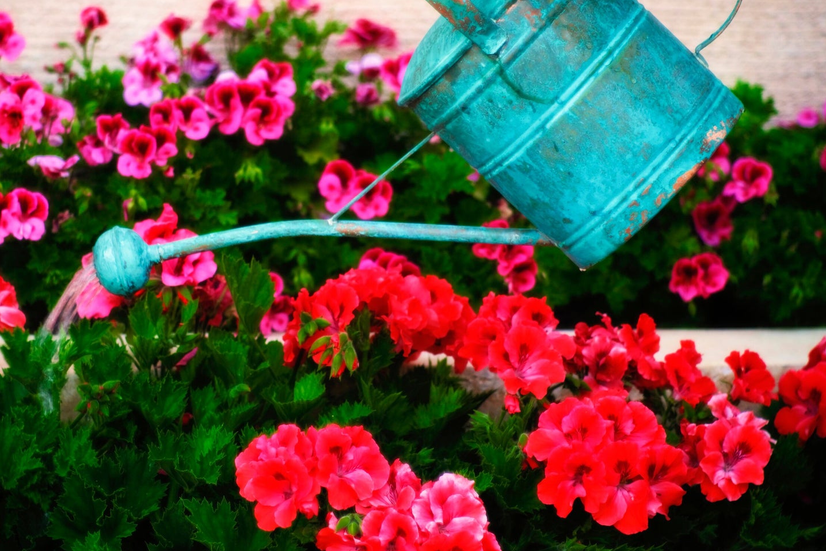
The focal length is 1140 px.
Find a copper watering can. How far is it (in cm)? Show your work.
Location: (524, 105)
Endpoints: (94, 253), (730, 20)
Apparent size = √((730 − 94)² + (253 − 20)²) = 677 px
Real size ≈ 45.1 cm
Depth = focal length × real size / apparent size = 1140 × 45.1 / 677 = 75.9 cm
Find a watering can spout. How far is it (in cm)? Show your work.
Location: (141, 257)
Endpoints: (94, 257), (541, 234)
Apparent size = √((541 − 94)² + (257 − 234)²) = 448 px
Real size ≈ 31.7 cm
Depth = focal length × real size / apparent size = 1140 × 31.7 / 448 = 80.7 cm
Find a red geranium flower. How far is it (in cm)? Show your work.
Location: (278, 477)
Endpoints: (278, 428), (280, 526)
Apparent size = √((280 − 278)² + (526 − 428)²) = 98 px
Real size ≈ 6.7 cm
Depth = focal length × real size / apparent size = 1140 × 6.7 / 98 = 77.9 cm
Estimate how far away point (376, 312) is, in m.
0.975
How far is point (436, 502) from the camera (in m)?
0.769
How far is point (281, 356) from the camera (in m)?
0.926
